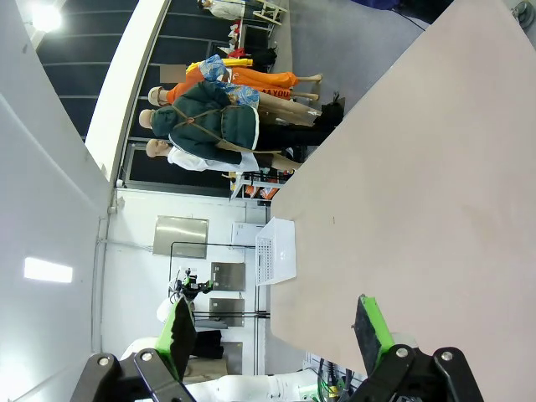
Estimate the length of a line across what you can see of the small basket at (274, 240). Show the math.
True size ≈ 23.8 cm
Edge pixels: (274, 218), (276, 282)
Size in pixels = sqrt((276 - 274)^2 + (282 - 218)^2) = 64 px
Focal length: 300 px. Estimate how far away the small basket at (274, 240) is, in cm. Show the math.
Distance from the camera = focal length * true size / size in pixels = 300 * 23.8 / 64 = 111.6 cm
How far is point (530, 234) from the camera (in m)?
0.252
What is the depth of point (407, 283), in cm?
46.6
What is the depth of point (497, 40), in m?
0.278
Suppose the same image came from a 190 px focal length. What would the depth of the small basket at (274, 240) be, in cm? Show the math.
Distance from the camera = focal length * true size / size in pixels = 190 * 23.8 / 64 = 70.7 cm
